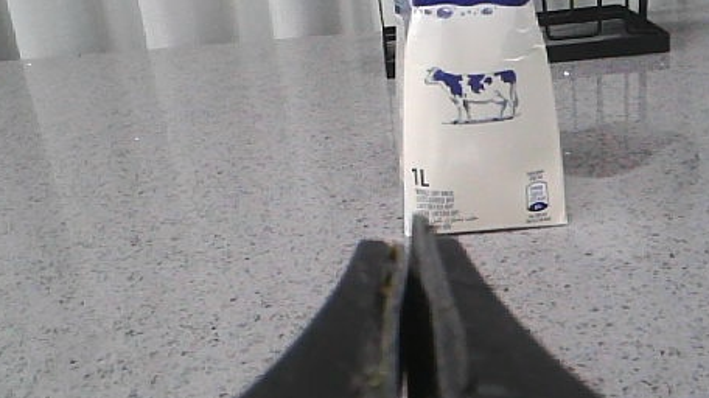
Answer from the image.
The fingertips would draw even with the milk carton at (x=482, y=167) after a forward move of 21.1 cm.
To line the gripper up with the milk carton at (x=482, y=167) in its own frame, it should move 3.8 cm to the right and 6.7 cm down.
